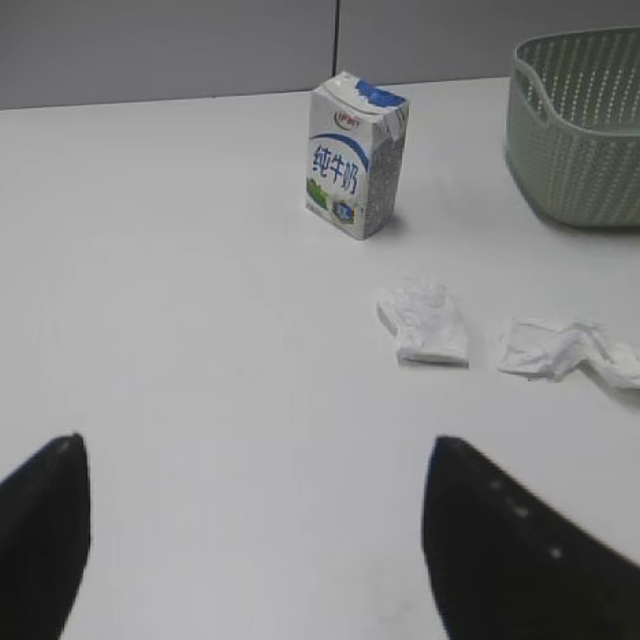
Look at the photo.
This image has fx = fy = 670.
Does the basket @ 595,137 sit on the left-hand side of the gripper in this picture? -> no
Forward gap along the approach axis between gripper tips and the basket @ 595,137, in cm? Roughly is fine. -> Around 38 centimeters to go.
